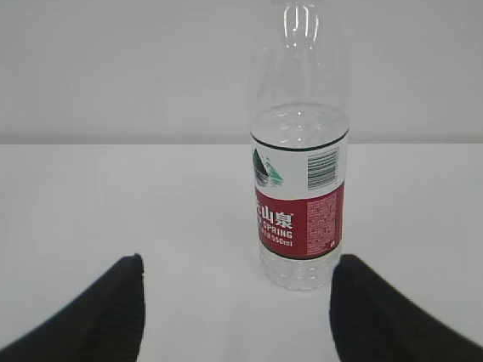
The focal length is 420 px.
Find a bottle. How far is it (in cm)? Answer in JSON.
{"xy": [298, 87], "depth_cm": 48.5}
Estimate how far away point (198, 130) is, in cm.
53.6
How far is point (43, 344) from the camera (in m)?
0.076
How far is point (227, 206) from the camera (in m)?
0.413
